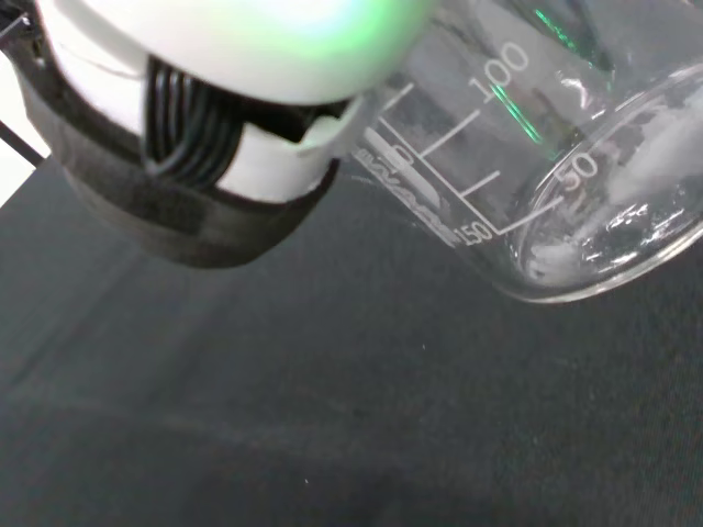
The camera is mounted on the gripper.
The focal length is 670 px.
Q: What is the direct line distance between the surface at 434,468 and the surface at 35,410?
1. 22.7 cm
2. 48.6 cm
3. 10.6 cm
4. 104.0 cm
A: 1.
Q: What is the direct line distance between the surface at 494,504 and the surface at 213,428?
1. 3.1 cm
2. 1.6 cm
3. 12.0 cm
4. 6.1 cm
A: 3.
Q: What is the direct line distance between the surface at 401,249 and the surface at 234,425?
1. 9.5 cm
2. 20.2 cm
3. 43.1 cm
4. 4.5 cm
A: 1.
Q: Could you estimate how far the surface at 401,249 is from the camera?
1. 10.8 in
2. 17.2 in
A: 1.
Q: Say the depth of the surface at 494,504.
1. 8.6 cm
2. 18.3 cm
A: 2.
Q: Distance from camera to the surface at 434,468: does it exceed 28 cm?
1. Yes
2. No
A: 2.
